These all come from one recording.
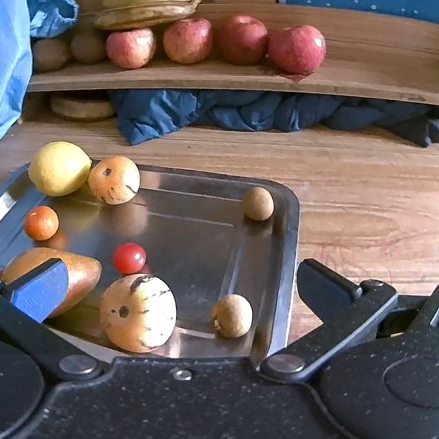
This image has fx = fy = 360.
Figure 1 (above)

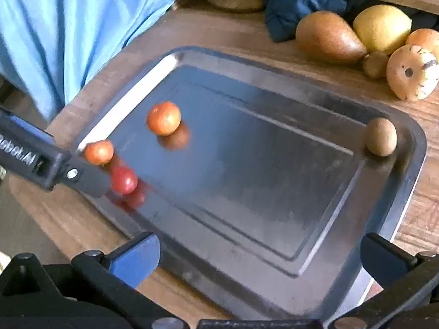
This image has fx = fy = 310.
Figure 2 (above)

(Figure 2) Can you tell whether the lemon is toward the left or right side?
right
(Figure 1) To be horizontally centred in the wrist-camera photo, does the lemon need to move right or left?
right
